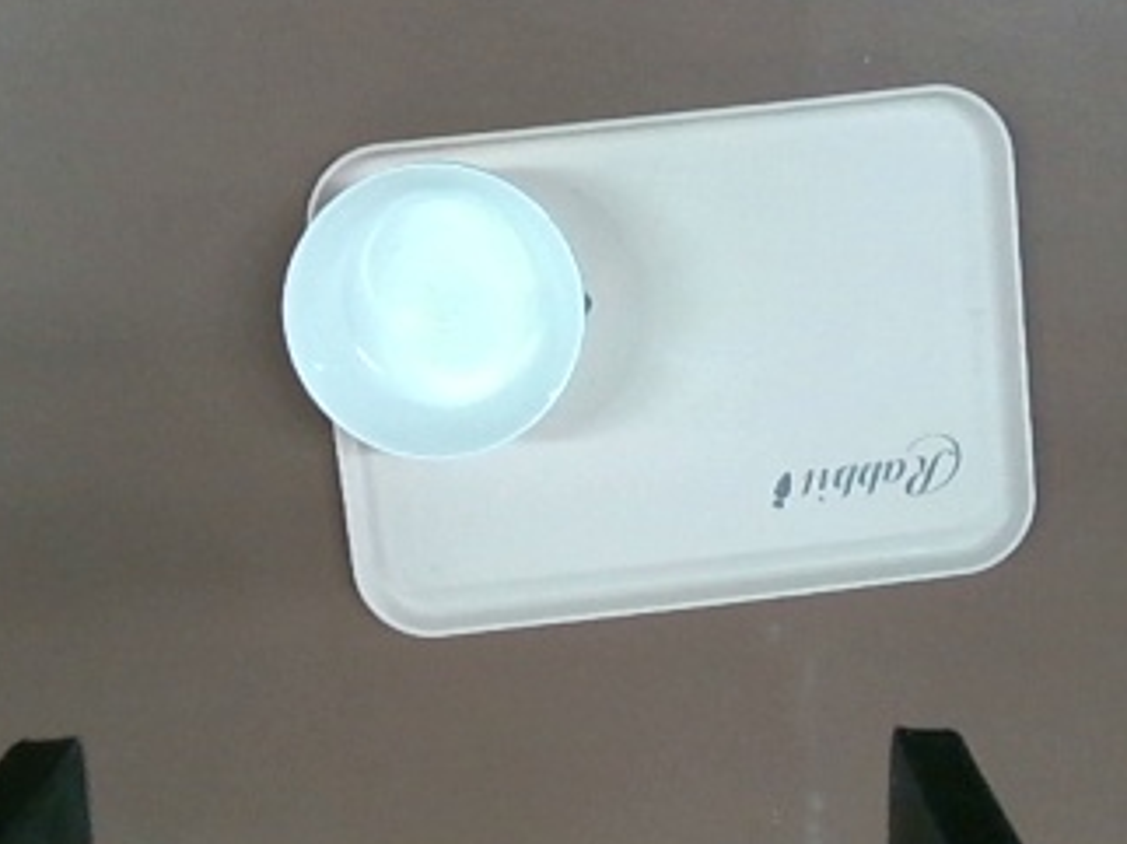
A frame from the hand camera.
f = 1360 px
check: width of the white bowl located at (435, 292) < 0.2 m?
Yes
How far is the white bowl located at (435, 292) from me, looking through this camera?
That's 57.5 cm.
